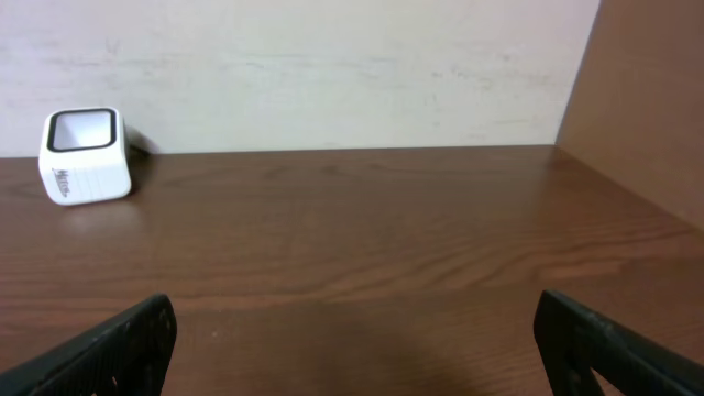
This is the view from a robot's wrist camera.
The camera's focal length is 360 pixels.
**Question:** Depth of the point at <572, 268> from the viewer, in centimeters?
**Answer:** Approximately 37.1 centimeters.

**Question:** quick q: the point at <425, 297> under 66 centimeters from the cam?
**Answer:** Yes.

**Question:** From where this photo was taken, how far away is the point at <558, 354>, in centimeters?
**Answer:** Close to 8.5 centimeters.

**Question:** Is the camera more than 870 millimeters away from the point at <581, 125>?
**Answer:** No.

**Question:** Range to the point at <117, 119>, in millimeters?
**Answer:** Approximately 463 millimeters.

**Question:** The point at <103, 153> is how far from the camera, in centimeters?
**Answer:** Approximately 41.6 centimeters.

